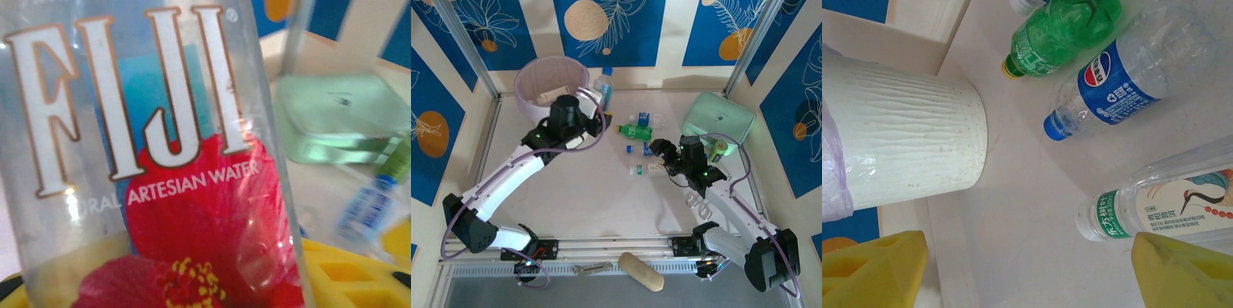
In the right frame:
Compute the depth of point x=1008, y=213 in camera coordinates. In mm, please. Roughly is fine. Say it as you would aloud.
four hundred millimetres
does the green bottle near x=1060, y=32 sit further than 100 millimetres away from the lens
yes
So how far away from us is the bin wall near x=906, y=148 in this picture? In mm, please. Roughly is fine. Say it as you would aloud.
three hundred fifty-six millimetres
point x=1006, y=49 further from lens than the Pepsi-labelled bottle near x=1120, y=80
yes
